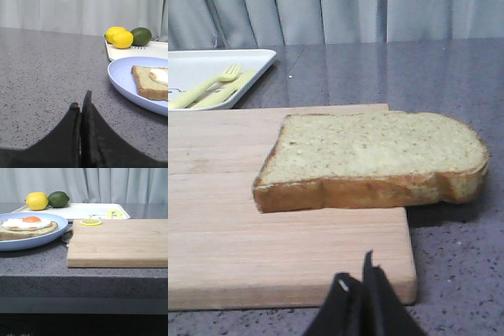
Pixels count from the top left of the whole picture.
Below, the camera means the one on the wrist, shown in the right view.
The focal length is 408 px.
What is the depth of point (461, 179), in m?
0.237
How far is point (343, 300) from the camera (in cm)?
9.4
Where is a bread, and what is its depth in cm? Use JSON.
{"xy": [372, 158], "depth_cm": 25.7}
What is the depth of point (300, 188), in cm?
23.3
